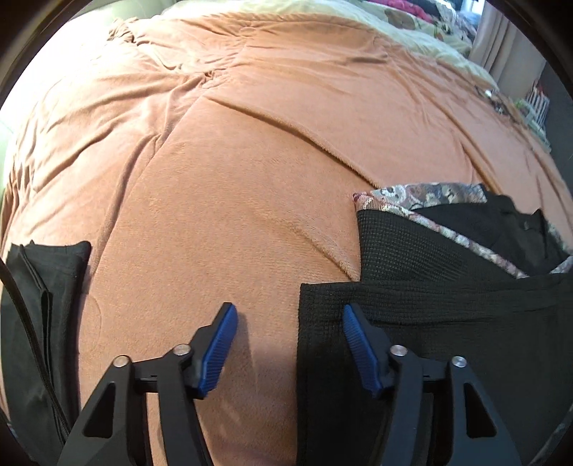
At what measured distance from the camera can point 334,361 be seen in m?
0.104

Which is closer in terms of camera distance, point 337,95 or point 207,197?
point 207,197

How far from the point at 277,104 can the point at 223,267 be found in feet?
0.689

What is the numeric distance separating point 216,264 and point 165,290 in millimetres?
38

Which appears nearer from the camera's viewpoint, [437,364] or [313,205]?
[437,364]

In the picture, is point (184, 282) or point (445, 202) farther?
point (445, 202)

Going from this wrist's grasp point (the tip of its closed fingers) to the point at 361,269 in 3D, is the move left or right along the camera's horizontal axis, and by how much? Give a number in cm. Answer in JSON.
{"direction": "right", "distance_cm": 4.8}

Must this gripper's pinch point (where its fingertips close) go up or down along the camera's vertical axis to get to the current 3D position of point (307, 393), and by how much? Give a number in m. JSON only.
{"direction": "down", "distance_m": 0.042}

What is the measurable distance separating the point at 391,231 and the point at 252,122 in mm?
175

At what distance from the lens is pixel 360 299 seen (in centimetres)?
11.7

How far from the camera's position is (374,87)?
26.9 cm

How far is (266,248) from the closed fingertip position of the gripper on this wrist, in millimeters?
36

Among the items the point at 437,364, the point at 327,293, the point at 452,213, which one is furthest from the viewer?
the point at 452,213

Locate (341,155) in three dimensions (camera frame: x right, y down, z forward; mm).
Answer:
(47, -80, 178)

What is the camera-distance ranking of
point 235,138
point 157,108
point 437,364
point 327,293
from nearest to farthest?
1. point 437,364
2. point 327,293
3. point 235,138
4. point 157,108

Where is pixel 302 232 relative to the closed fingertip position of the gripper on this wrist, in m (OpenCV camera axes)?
(0.010, -0.044, 0.011)

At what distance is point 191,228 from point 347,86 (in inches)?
12.04

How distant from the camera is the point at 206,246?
0.135 meters

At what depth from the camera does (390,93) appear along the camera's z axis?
0.264 m

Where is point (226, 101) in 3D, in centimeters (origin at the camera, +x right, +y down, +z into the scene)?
(-7.7, -18.4, 22.8)

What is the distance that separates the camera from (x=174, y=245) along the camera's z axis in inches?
5.32

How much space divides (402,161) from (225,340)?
21.1cm

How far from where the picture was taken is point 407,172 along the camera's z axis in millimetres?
178

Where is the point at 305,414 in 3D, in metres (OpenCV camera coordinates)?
(0.010, 0.088, 0.090)

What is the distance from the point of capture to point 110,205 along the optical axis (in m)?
0.151

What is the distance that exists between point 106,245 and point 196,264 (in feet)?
0.300

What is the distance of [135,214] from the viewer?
147 mm
